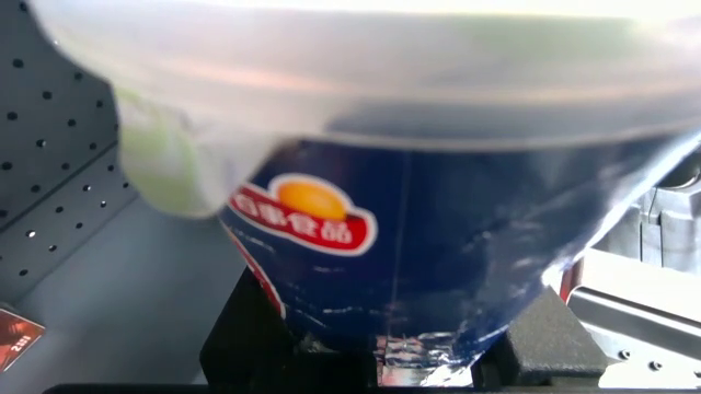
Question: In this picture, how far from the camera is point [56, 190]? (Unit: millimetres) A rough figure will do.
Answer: 273 mm, roughly.

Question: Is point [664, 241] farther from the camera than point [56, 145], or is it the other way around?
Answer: point [664, 241]

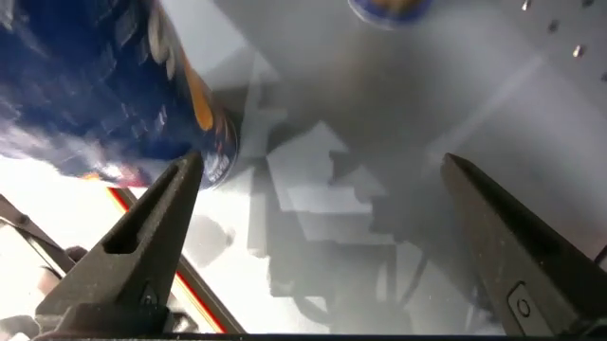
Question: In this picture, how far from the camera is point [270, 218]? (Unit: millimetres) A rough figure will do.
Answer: 206 mm, roughly.

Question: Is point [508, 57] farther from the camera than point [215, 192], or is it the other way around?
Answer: point [508, 57]

